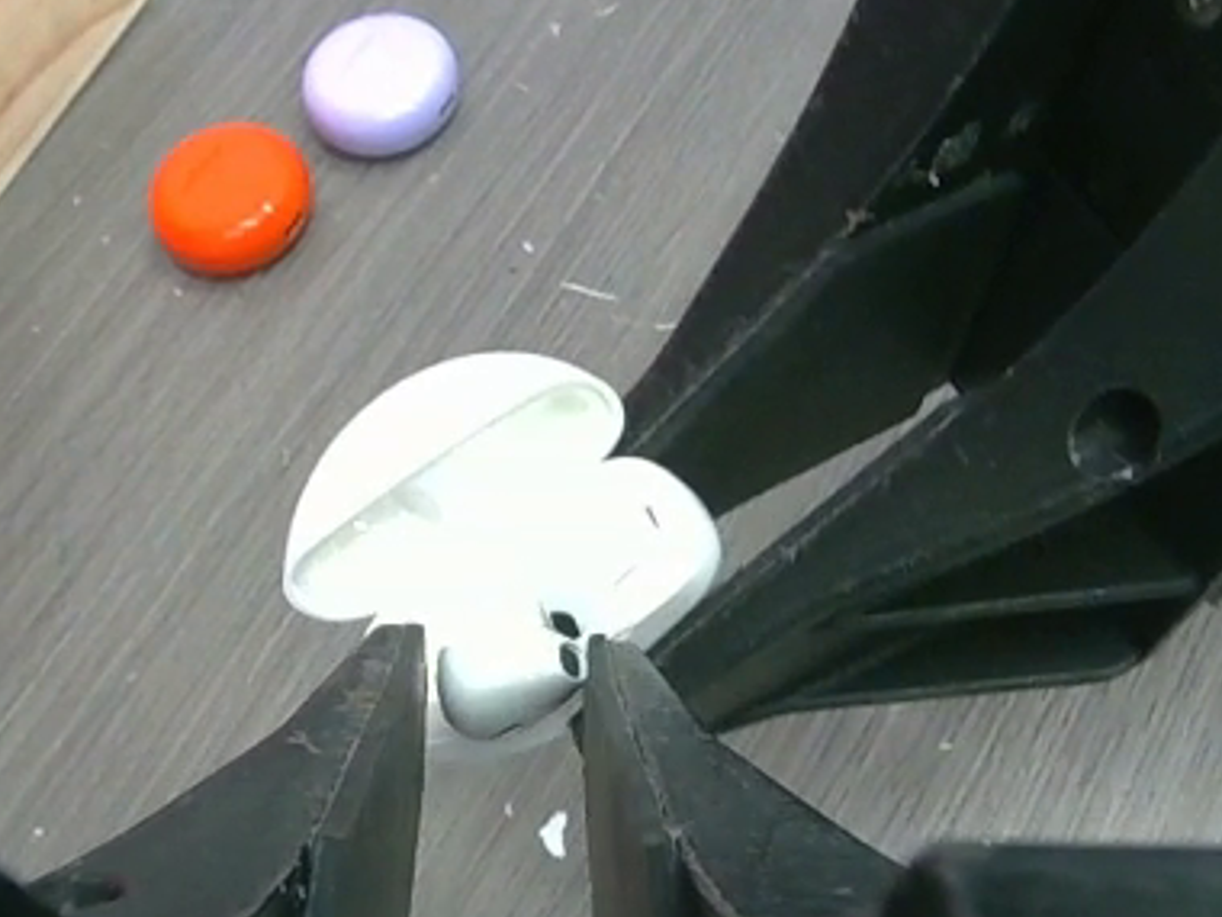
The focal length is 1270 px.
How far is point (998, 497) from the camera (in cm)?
13.3
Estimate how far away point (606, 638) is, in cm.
14.2
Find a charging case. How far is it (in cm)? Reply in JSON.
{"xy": [467, 506], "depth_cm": 15.5}
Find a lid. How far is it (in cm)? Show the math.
Location: (374, 542)
Endpoints: (306, 614), (553, 360)
Size in pixels = sqrt((553 - 306)^2 + (614 - 360)^2) = 354 px
True size: about 4.4 cm
Distance from the camera = focal length * true size / size in pixels = 1270 * 4.4 / 354 = 15.8 cm
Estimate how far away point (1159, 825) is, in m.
0.274
